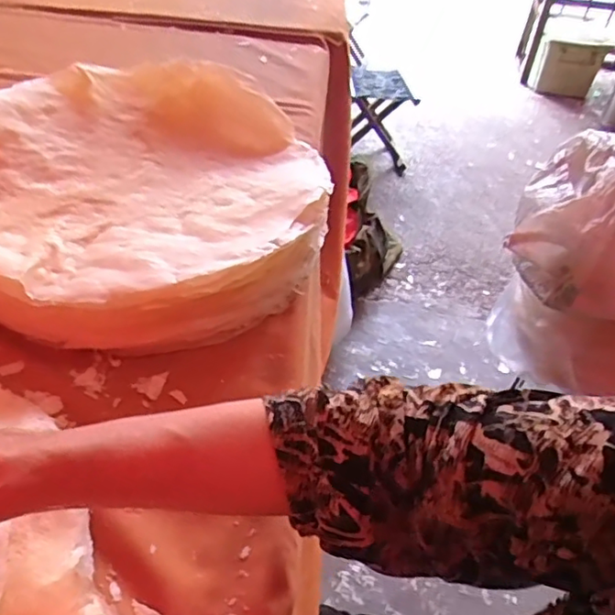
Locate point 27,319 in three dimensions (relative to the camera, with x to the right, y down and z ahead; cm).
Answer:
(-22.5, 1.0, 46.9)

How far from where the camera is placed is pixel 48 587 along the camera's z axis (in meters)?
0.32

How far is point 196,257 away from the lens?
0.49 m

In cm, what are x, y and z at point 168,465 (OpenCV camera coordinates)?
(-7.0, 7.9, 29.2)

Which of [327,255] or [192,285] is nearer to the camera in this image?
[192,285]

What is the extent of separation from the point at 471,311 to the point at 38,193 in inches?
62.38

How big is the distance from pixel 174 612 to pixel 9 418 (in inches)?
7.07

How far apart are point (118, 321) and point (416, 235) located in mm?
1888

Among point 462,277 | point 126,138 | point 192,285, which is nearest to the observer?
point 192,285

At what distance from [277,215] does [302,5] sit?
789 millimetres

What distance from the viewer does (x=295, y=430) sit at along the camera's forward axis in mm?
312

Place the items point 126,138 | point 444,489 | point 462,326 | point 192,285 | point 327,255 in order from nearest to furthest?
point 444,489 → point 192,285 → point 126,138 → point 327,255 → point 462,326

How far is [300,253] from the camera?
53.9cm

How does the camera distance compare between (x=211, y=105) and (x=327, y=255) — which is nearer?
(x=211, y=105)

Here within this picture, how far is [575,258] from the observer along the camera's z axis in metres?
0.90

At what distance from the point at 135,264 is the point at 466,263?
70.70 inches

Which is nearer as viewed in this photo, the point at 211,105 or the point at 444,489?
the point at 444,489

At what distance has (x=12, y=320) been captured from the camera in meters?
0.48

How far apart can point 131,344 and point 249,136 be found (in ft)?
0.93

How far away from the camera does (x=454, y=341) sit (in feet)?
5.95

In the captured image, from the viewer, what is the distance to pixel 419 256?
209.9 cm

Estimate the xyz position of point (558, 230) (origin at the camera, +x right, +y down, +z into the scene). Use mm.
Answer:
(368, -112, 918)

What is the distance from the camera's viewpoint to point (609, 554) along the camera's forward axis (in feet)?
0.84
